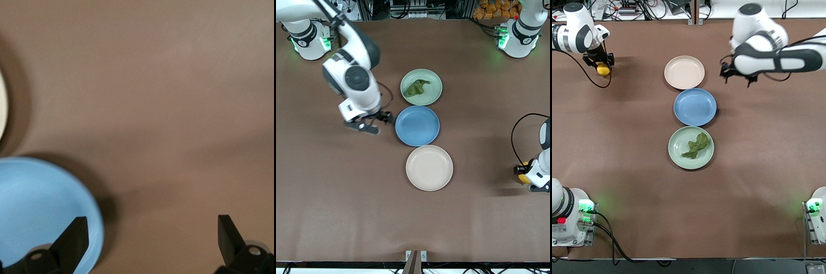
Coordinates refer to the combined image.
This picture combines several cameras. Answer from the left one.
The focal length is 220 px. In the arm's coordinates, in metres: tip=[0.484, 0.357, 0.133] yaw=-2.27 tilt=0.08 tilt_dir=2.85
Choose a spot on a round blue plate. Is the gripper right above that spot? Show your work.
Round blue plate: at (31, 206)
Spot straight below the gripper: (156, 164)
Error right in the picture ≈ -0.165 m
Error up in the picture ≈ -0.050 m
Picture right, in the arm's axes = (cos(yaw), sin(yaw)) = (cos(-2.27), sin(-2.27)) = (-0.644, -0.765)
Picture up, in the arm's axes = (-sin(yaw), cos(yaw)) = (0.765, -0.644)
Move = error right × picture right + error up × picture up = -0.165 × (-0.644, -0.765) + (-0.050) × (0.765, -0.644) = (0.068, 0.158) m
New position = tip + move = (0.484, 0.357) + (0.068, 0.158) = (0.552, 0.515) m
Length of the move = √(0.068² + 0.158²) = 0.172 m
Lined up (within 0.02 m)? 0.172 ≥ 0.02, so no
